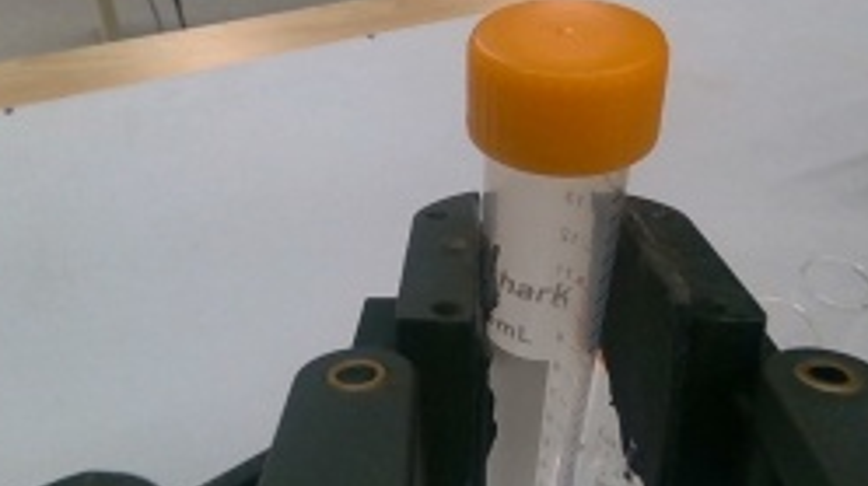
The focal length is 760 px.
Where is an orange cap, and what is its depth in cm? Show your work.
Position in the image: (565, 82)
Edges: (467, 87), (663, 87)
Span in the image = 663 - 467 = 196 px
Real span ≈ 1.9 cm
Depth = focal length * real span / span in the image = 760 * 1.9 / 196 = 7.4 cm
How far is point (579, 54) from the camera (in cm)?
7.0
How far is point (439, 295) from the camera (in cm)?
7.4
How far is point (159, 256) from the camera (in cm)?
30.3
